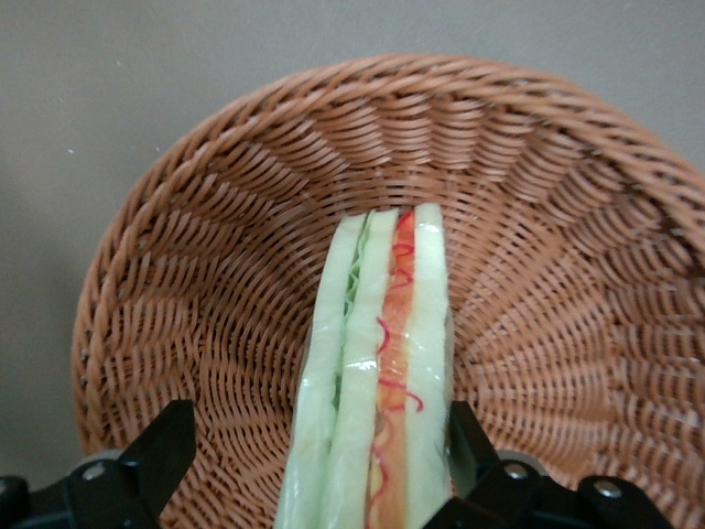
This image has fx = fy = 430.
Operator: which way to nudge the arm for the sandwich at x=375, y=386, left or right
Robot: Easy: right.
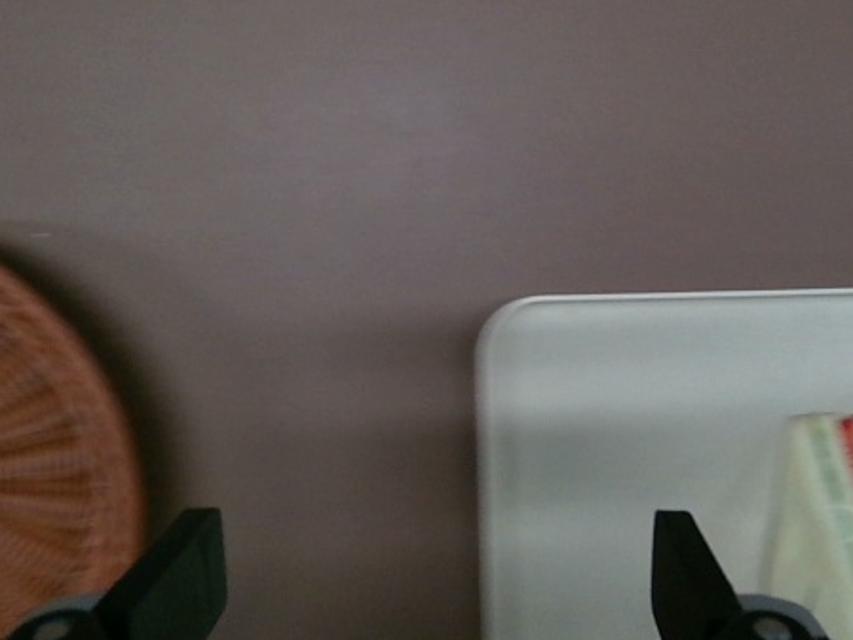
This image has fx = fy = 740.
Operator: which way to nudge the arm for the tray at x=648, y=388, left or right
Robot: Easy: right.
